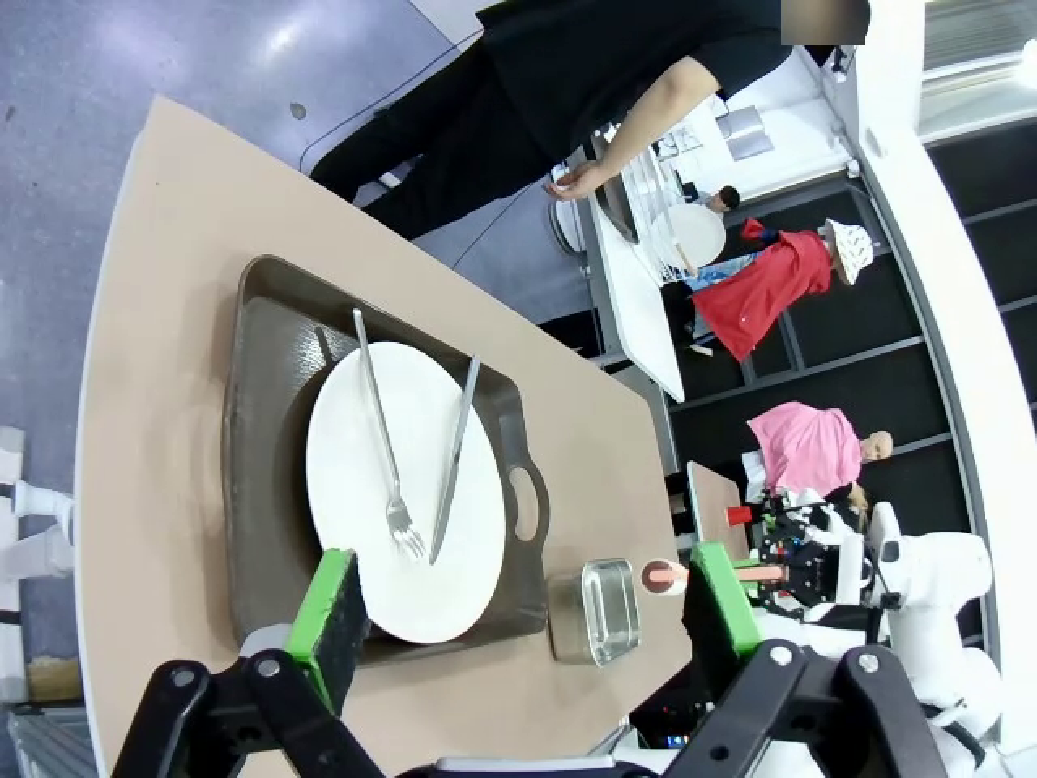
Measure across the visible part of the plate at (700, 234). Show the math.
Real span ≈ 20.2 cm
Edge pixels: (671, 206), (719, 253)
Apparent span = √((719 - 671)² + (253 - 206)²) = 67 px
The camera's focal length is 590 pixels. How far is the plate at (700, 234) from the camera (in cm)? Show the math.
Depth = focal length · real span / apparent span = 590 · 20.2 / 67 = 177.9 cm
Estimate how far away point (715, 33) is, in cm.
90.7
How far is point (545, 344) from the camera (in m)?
0.869
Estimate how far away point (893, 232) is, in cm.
380.5
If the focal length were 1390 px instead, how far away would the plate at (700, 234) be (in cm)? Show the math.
Depth = focal length · real span / apparent span = 1390 · 20.2 / 67 = 419.1 cm
